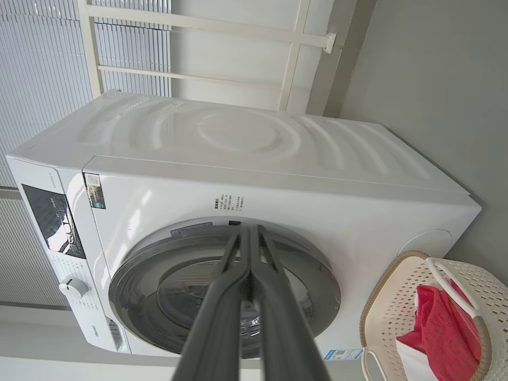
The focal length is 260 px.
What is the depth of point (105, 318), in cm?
60.6
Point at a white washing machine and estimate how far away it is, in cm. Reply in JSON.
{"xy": [156, 171], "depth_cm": 41.0}
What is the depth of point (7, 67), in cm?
112.1
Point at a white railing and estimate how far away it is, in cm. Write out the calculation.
Position in the image: (288, 36)
Opposite edges: (85, 55), (298, 55)
Apparent size = 298 - 85 = 213 px
Real size: about 83.5 cm
Distance = focal length * real size / apparent size = 260 * 83.5 / 213 = 101.9 cm
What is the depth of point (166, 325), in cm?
59.2
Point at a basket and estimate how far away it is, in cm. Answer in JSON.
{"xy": [507, 324], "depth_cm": 31.5}
